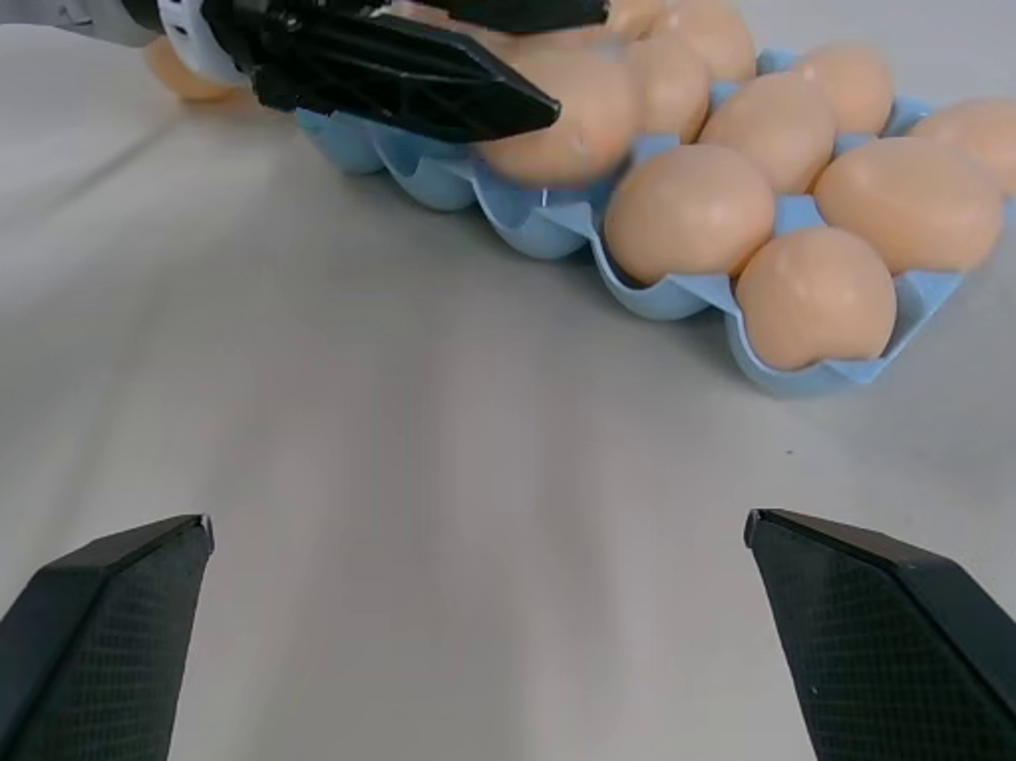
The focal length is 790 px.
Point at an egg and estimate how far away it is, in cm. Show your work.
Pixel: (816, 297)
Endpoints: (742, 308), (894, 285)
Apparent size = sqrt((894 - 742)**2 + (308 - 285)**2) = 154 px
Real size ~ 3.8 cm
Distance = focal length * real size / apparent size = 790 * 3.8 / 154 = 19.5 cm
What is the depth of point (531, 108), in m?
0.201
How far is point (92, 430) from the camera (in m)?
0.229
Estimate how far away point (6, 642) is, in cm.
6.5
